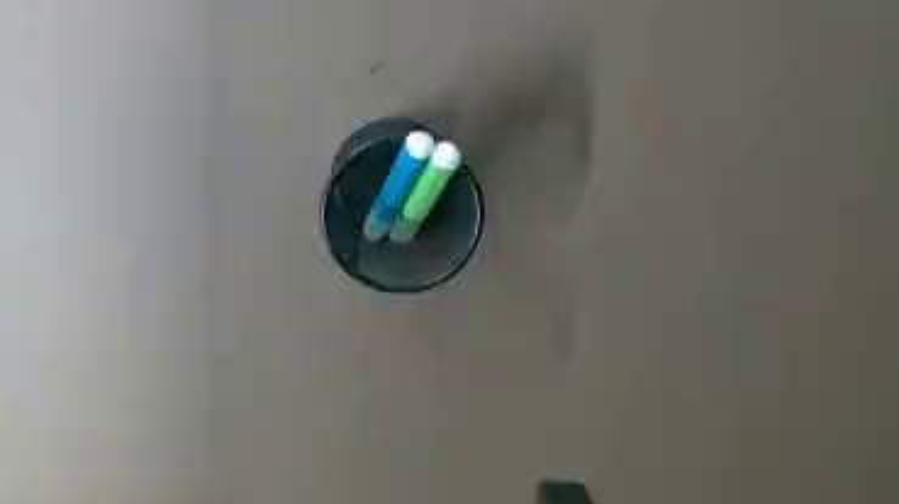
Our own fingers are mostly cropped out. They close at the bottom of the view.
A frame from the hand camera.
- lateral correction for the small round black cylindrical cup at pixel (369, 254): right
- left or right from the gripper to the slim light-green marker at pixel (422, 196): right
